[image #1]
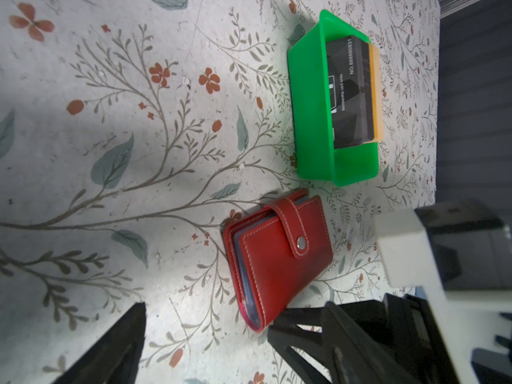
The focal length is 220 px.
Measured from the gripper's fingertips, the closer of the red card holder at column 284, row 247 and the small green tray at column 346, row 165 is the red card holder.
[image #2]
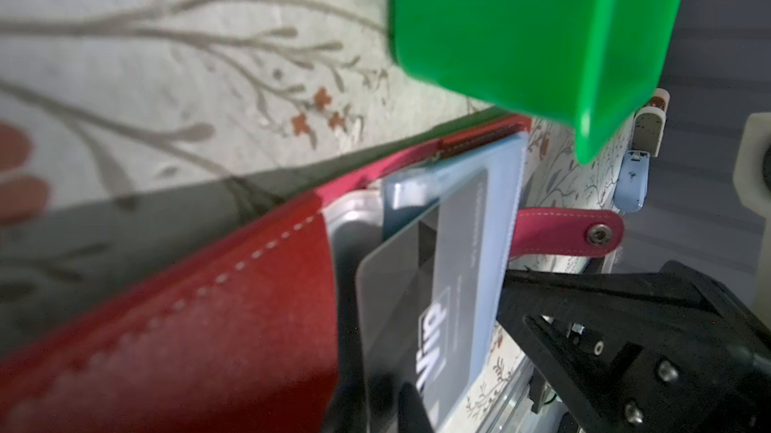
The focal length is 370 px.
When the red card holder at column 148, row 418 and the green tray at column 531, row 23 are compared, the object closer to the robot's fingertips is the red card holder.
